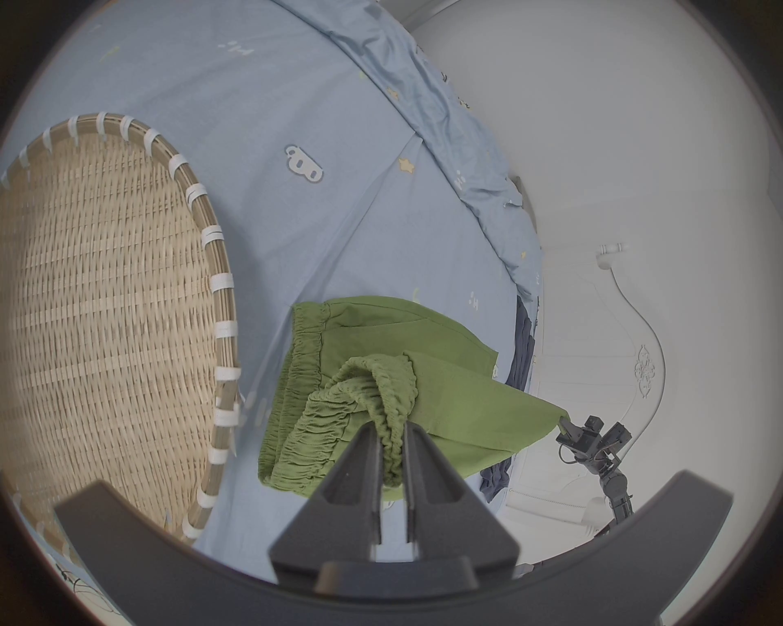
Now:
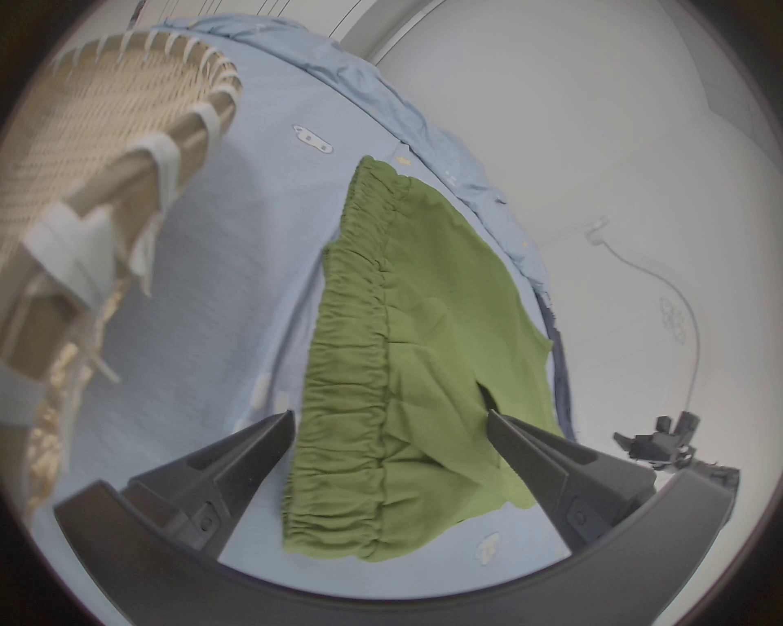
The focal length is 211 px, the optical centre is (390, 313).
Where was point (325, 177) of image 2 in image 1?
[306, 220]
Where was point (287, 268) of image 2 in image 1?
[267, 325]
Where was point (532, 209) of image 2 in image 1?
[556, 207]
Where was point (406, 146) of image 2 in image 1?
[420, 140]
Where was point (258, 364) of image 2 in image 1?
[250, 386]
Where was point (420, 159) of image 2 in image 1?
[431, 156]
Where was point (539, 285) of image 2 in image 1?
[527, 294]
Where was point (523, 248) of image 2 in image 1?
[519, 257]
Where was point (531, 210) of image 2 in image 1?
[554, 207]
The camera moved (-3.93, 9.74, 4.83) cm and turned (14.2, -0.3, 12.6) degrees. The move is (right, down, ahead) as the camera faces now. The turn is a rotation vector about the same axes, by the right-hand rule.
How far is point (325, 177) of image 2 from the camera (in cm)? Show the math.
In image 1: (306, 220)
Lens distortion: too large to triangulate
Estimated depth ≈ 16.2 cm
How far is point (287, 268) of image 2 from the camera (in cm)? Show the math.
In image 1: (267, 325)
Lens distortion: too large to triangulate
Estimated depth ≈ 10.8 cm
